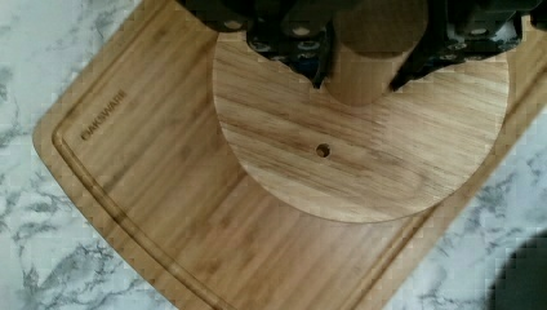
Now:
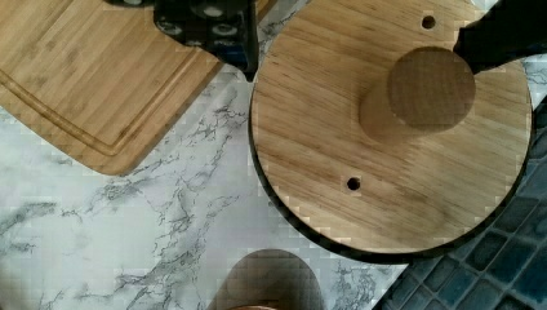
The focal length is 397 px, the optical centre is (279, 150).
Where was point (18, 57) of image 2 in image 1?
[186, 237]
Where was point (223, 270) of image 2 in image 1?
out of view
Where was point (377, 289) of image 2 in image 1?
out of view
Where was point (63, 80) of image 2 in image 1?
[242, 267]
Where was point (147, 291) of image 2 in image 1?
out of view
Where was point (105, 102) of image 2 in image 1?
[294, 296]
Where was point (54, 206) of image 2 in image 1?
out of view
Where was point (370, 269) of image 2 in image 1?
out of view
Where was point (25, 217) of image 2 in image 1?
out of view
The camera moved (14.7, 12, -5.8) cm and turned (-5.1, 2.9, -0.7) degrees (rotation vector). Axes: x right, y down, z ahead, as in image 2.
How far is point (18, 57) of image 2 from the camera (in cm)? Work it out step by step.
In image 1: (186, 237)
Lens distortion: small
Corrected for the turn = (186, 237) rotated by (5.1, -2.9, 0.7) degrees = (165, 200)
Disparity in x = 165 - 18 = 147 px
Pixels from centre = 165 - 279 = -114 px
Depth = (focal length × move right - pixels from centre × move ahead) / disparity = (397 × 14.7 - (-114) × (-5.8)) / 147 = (5835.9 - 661.2) / 147 = 5174.7 / 147 = 35.2 cm
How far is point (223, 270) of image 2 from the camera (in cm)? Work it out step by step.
In image 1: out of view, so can't triangulate
Estimated depth ≈ 35.8 cm
